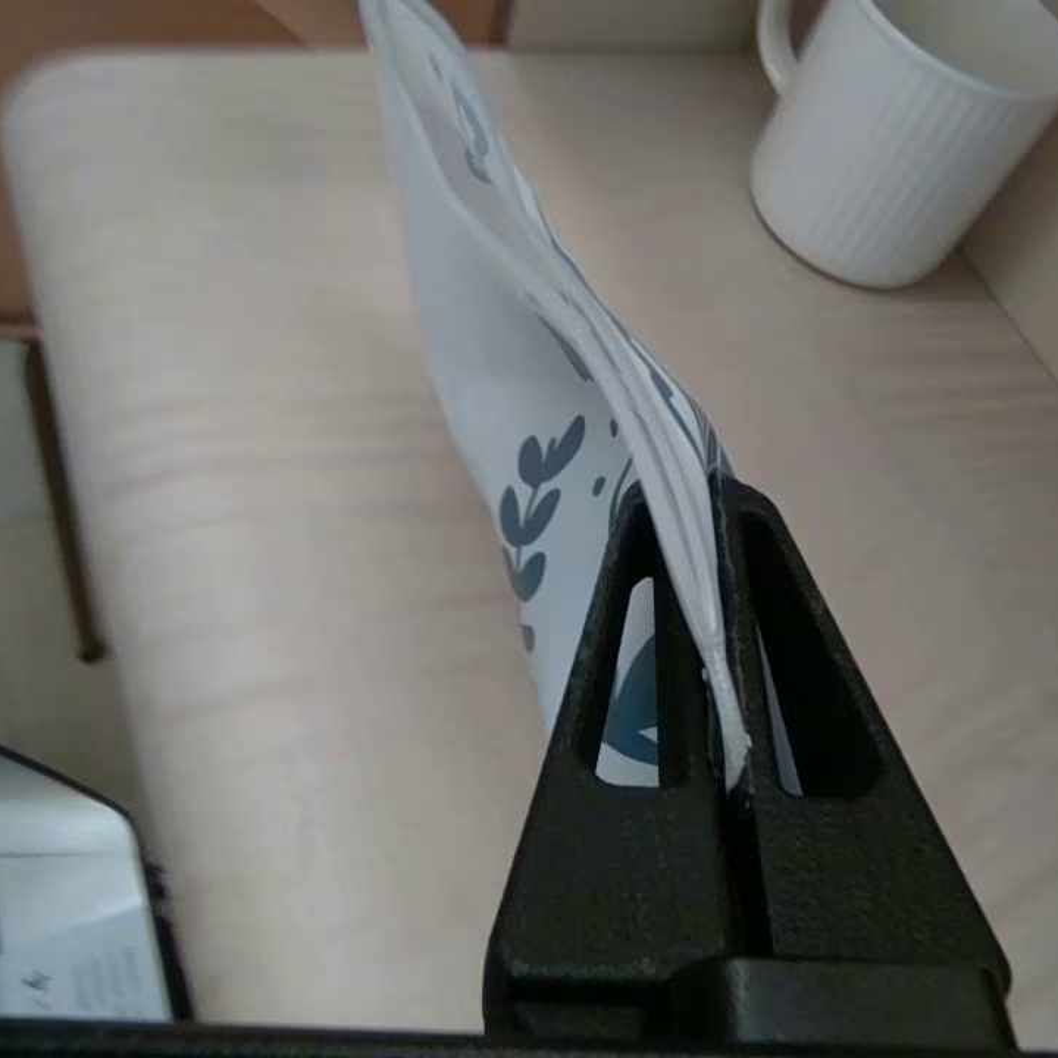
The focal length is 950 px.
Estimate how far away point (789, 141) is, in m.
0.372
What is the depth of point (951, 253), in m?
0.426
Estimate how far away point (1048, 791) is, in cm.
28.0
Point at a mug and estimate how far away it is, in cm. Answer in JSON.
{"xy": [925, 85], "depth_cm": 32.0}
